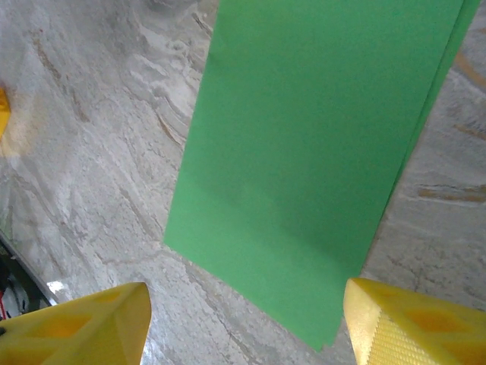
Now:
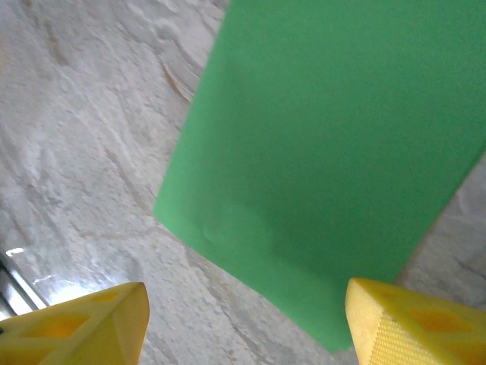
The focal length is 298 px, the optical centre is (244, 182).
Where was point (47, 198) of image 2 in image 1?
[76, 233]
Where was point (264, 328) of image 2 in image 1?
[252, 332]
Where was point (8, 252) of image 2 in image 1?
[48, 284]
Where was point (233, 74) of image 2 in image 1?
[210, 120]
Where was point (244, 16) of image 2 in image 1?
[215, 75]
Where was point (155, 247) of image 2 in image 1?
[162, 268]
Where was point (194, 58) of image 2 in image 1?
[181, 110]
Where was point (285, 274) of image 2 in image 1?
[263, 282]
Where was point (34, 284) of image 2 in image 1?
hidden
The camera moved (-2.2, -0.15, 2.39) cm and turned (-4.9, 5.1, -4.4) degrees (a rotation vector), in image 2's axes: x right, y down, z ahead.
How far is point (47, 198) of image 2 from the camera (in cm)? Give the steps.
In image 1: (76, 233)
Lens distortion: small
With the camera's turn undone = (76, 233) rotated by (4.9, -5.1, 4.4) degrees = (38, 195)
Parallax in x = 38 − 47 = -9 px, too small to triangulate
Depth by eye ≈ 20.1 cm
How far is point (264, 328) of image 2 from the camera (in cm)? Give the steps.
In image 1: (252, 332)
Lens distortion: small
With the camera's turn undone = (252, 332) rotated by (4.9, -5.1, 4.4) degrees = (215, 301)
Parallax in x = 215 − 264 = -49 px
Pixels from centre = 215 − 244 = -29 px
Depth = (focal length × move right − pixels from centre × move ahead) ÷ parallax = (298 × (-2.2) − (-29) × 2.39) ÷ (-49) = (-655.6 − (-69.31)) ÷ (-49) = -586.29 ÷ (-49) = 12.0 cm
